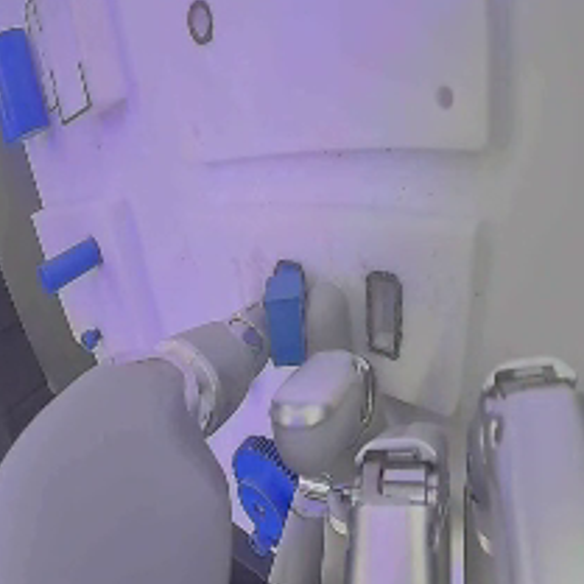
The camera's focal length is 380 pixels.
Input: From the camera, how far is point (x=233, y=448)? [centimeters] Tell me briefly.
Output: The range from the camera to point (x=233, y=448) is 23.1 cm.
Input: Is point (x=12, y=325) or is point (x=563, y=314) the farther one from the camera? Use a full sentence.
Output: Ranking point (x=12, y=325) and point (x=563, y=314) by depth, the farther comes out as point (x=12, y=325).
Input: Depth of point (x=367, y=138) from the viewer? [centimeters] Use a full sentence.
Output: From the viewpoint of this photo, point (x=367, y=138) is 10.2 cm away.
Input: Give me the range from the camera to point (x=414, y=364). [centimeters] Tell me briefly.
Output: The camera is separated from point (x=414, y=364) by 11.7 cm.
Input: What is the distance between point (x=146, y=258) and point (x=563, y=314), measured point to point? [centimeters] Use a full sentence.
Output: The direct distance between point (x=146, y=258) and point (x=563, y=314) works out to 19.5 cm.
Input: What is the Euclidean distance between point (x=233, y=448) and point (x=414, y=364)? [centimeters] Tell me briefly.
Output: The distance separating point (x=233, y=448) and point (x=414, y=364) is roughly 15.2 cm.
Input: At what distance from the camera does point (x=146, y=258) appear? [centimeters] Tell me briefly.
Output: Looking through the camera, point (x=146, y=258) is about 20.5 cm away.
